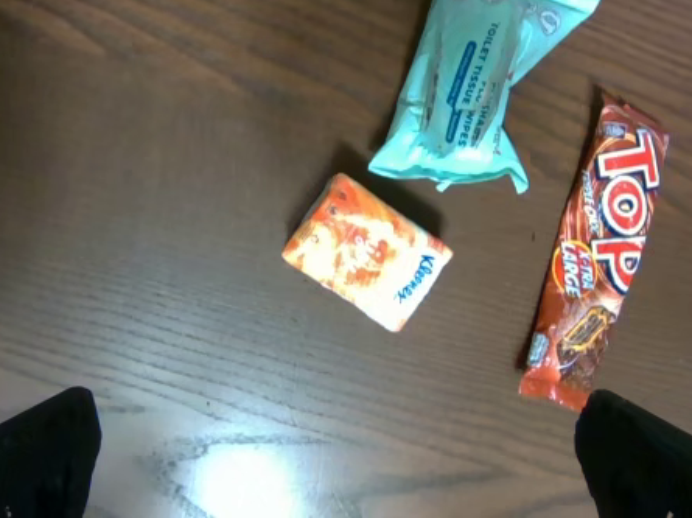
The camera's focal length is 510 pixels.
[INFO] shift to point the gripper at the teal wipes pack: 83 mm to the right and 64 mm up
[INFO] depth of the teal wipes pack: 243 mm
